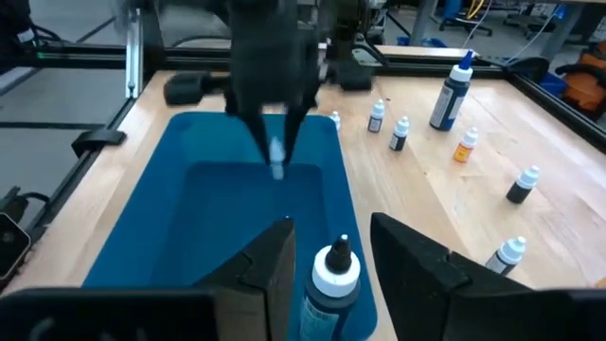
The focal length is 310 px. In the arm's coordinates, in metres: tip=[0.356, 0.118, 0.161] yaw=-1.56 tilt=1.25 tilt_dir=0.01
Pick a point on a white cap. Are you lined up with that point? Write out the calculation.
White cap: at (332, 278)
Where the gripper would land if lowered vertically: below the picture
Offset right in the picture ≈ 0.006 m
Offset up in the picture ≈ 0.025 m
Picture right, in the arm's axes = (cos(yaw), sin(yaw)) = (cos(-1.56), sin(-1.56)) = (0.011, -1.000)
Picture up, in the arm's axes = (-sin(yaw), cos(yaw)) = (1.000, 0.011)
Move = offset right × picture right + offset up × picture up = 0.006 × (0.011, -1.000) + 0.025 × (1.000, 0.011) = (0.025, -0.006) m
Goal = tip + move = (0.356, 0.118) + (0.025, -0.006) = (0.381, 0.112) m
Distance to move = √(0.025² + (-0.006)²) = 0.026 m
Lined up (within 0.02 m)? 0.026 ≥ 0.02, so no
